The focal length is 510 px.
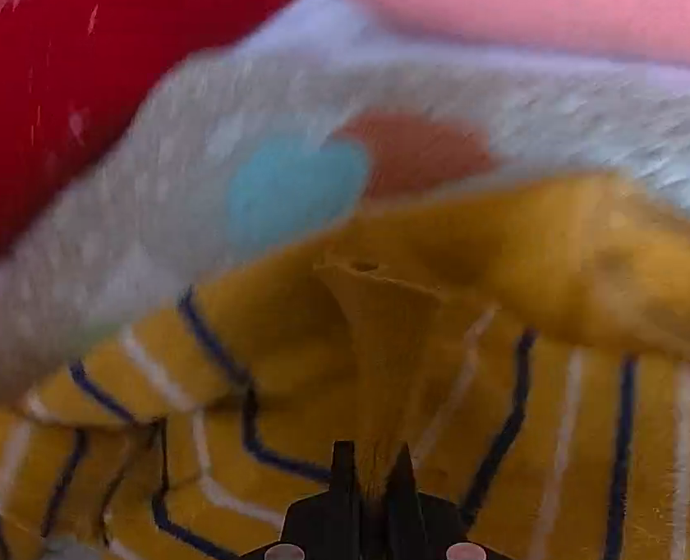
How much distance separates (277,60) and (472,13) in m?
0.17

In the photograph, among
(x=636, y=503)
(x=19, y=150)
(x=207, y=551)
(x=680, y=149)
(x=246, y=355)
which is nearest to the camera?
(x=636, y=503)

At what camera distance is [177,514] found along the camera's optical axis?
16.6 cm

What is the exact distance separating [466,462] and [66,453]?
16.1 cm

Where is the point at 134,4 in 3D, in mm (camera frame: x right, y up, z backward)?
(-187, 249, -378)

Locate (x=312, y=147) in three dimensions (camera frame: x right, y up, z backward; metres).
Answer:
(-0.020, 0.080, -0.300)

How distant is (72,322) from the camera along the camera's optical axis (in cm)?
25.8

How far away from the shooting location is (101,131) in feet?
1.23

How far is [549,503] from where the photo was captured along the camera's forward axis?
0.13 m

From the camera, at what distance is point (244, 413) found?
0.606 feet

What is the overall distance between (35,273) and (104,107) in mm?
157

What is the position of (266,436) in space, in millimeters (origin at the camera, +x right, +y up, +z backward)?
(-29, -56, -177)

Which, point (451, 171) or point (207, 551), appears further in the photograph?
point (451, 171)

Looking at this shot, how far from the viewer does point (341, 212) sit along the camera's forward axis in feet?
0.87

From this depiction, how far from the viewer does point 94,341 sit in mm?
245

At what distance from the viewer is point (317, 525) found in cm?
9.0

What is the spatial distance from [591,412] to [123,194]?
31.3cm

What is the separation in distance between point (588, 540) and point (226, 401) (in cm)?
13.7

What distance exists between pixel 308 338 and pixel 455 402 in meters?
0.06

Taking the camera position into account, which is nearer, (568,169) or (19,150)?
(568,169)

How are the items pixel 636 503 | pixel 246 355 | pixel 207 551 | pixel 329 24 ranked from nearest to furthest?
pixel 636 503, pixel 207 551, pixel 246 355, pixel 329 24

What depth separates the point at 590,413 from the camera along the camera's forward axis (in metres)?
0.14

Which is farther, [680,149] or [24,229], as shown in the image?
[24,229]
